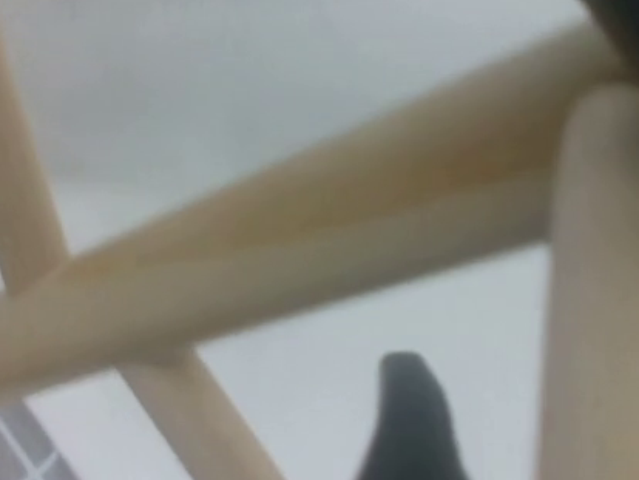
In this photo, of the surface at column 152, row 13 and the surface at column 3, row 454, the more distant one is the surface at column 3, row 454.
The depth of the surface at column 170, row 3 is 11.5 in.
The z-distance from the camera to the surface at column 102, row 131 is 12.7 in.
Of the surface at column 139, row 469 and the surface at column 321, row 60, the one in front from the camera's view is the surface at column 321, row 60.
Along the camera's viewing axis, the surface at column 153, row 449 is 14.9 in out.
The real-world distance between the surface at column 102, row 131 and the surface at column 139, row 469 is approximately 5.8 in.
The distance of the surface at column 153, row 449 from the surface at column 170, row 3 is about 7.2 in.
